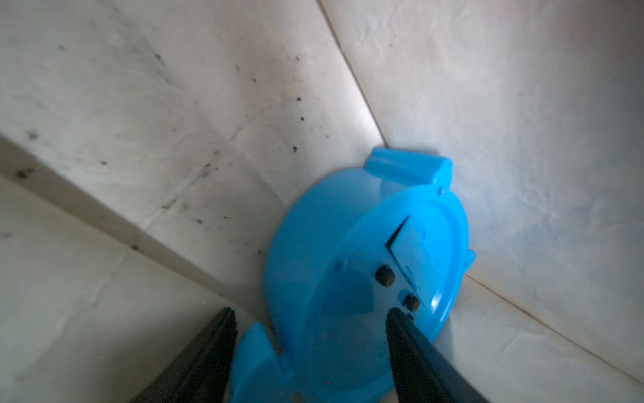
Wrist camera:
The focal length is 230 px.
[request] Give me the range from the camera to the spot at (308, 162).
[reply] About 0.100 metres
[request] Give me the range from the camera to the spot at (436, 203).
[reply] About 0.091 metres
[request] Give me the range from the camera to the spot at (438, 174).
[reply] About 0.084 metres
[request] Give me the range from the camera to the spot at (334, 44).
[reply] About 0.091 metres
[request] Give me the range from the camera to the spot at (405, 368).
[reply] About 0.079 metres
